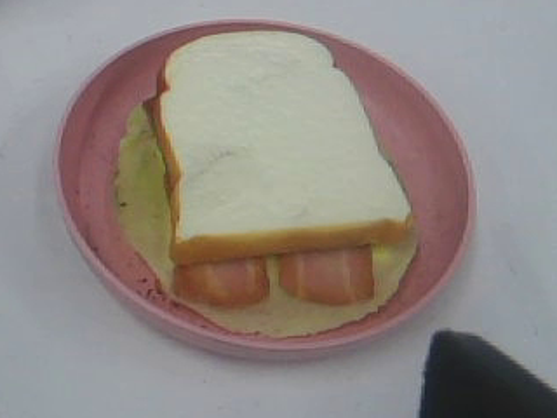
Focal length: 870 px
* **depth of the point at (18, 70):** 0.488 m.
* **the point at (436, 403) camera depth:** 0.120 m.
* **the point at (335, 60) vs the point at (134, 415) farther:** The point at (335, 60).
* **the point at (162, 309) camera depth:** 0.396 m.
* **camera-to-point at (28, 218) distance:** 0.424 m.
